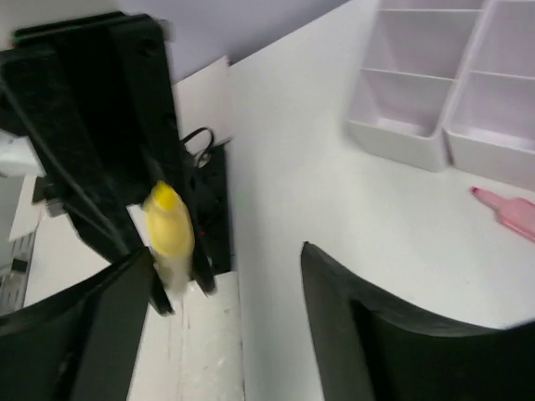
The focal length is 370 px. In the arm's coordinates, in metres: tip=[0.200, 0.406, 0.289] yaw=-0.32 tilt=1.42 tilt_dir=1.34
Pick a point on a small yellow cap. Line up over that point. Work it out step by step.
Small yellow cap: pixel (164, 195)
Spot straight below the gripper: (376, 342)
Gap right in the picture ≈ -0.002 m
Gap up in the picture ≈ 0.009 m
Picture right, in the arm's axes = (cos(yaw), sin(yaw)) = (cos(-0.32), sin(-0.32)) = (0.949, -0.315)
Picture up, in the arm's axes = (-sin(yaw), cos(yaw)) = (0.315, 0.949)
Move = gap right × picture right + gap up × picture up = -0.002 × (0.949, -0.315) + 0.009 × (0.315, 0.949) = (0.001, 0.009) m
Goal = tip + move = (0.200, 0.406) + (0.001, 0.009) = (0.201, 0.415) m
Distance to move = √(0.001² + 0.009²) = 0.009 m
Already lined up (within 0.02 m)? 0.009 < 0.02, so yes
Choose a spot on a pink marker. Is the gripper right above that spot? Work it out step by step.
Pink marker: pixel (515, 213)
Spot straight below the gripper: (376, 342)
Gap right in the picture ≈ 0.137 m
Gap up in the picture ≈ 0.089 m
Picture right, in the arm's axes = (cos(yaw), sin(yaw)) = (cos(-0.32), sin(-0.32)) = (0.949, -0.315)
Picture up, in the arm's axes = (-sin(yaw), cos(yaw)) = (0.315, 0.949)
Move = gap right × picture right + gap up × picture up = 0.137 × (0.949, -0.315) + 0.089 × (0.315, 0.949) = (0.158, 0.041) m
Goal = tip + move = (0.200, 0.406) + (0.158, 0.041) = (0.358, 0.447) m
Distance to move = √(0.158² + 0.041²) = 0.163 m
Lined up (within 0.02 m)? 0.163 ≥ 0.02, so no
